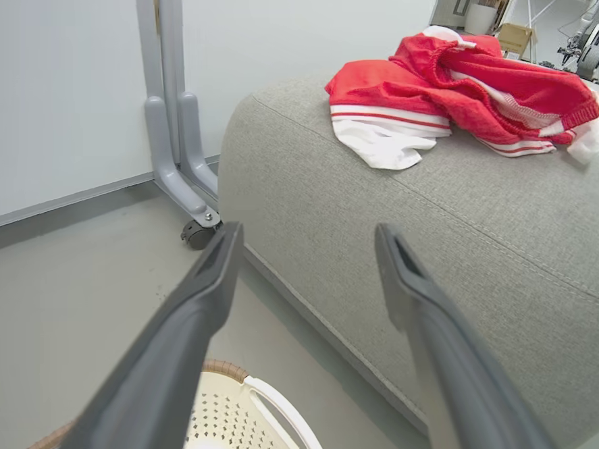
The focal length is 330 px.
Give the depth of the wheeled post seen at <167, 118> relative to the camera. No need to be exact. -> The wheeled post seen at <167, 118> sits about 64 cm away.
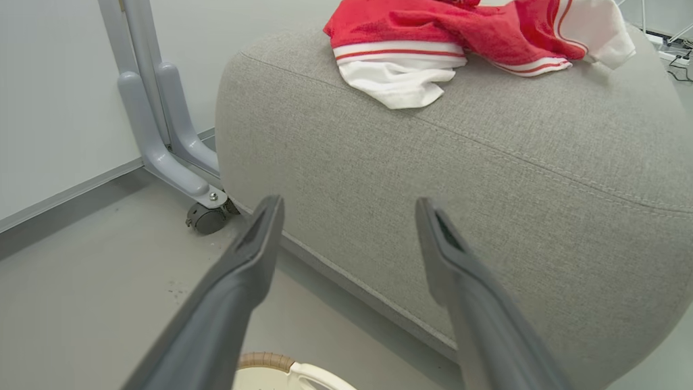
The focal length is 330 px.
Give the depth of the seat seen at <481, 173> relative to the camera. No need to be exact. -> The seat seen at <481, 173> sits about 27 cm away.
